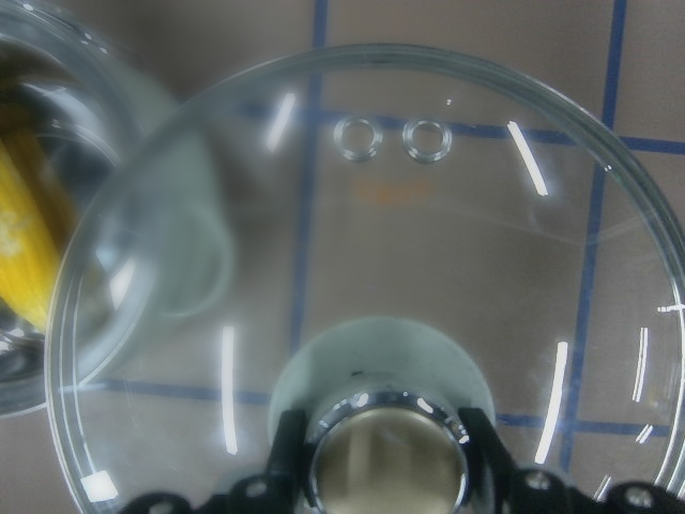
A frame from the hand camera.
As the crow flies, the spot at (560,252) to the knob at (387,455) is 33.6 centimeters.
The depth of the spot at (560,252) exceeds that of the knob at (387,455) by 28.5 centimeters.
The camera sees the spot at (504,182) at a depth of 38.3 centimeters.
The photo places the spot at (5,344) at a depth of 36.5 centimeters.
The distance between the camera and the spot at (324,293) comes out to 43.4 centimeters.
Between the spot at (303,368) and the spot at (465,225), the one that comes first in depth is the spot at (303,368).
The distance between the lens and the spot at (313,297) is 43.3 centimeters.
